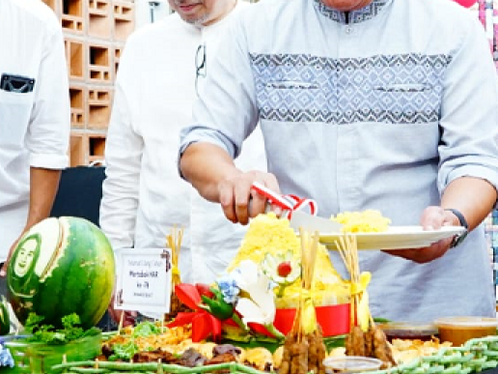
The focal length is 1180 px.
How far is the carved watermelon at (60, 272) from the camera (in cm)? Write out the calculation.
Edges: (60, 217), (60, 327)
Physical size ≈ 15.2 cm
Size in the image = 327 - 217 = 110 px
Depth = focal length × physical size / size in the image = 1180 × 15.2 / 110 = 163.1 cm
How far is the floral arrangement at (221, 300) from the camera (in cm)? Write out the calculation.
Edges: (174, 296), (275, 296)
Physical size ≈ 13.4 cm
Size in the image = 275 - 174 = 101 px
Depth = focal length × physical size / size in the image = 1180 × 13.4 / 101 = 156.6 cm
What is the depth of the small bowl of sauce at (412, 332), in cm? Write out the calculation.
Edges: (383, 331), (437, 331)
Physical size ≈ 8.0 cm
Size in the image = 437 - 383 = 54 px
Depth = focal length × physical size / size in the image = 1180 × 8.0 / 54 = 174.8 cm
